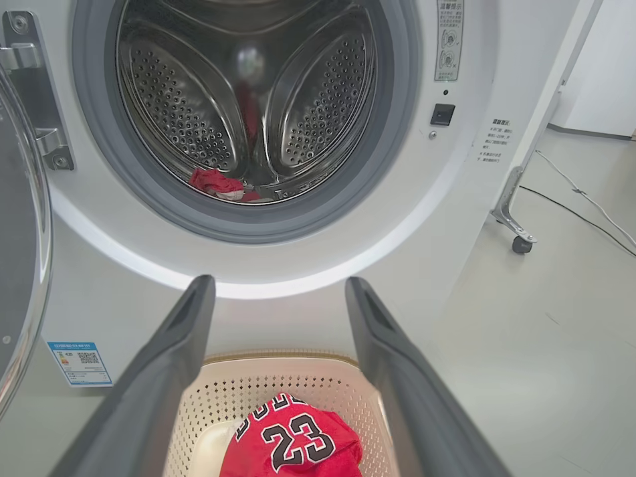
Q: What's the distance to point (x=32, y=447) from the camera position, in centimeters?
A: Roughly 40 cm.
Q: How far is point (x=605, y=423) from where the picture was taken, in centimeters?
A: Roughly 60 cm.
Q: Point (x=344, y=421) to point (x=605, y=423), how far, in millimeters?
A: Roughly 499 mm.
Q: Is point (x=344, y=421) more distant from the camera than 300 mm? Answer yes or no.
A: Yes.
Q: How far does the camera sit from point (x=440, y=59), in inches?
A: Roughly 13 in.
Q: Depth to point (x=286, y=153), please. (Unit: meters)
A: Roughly 0.69 m.
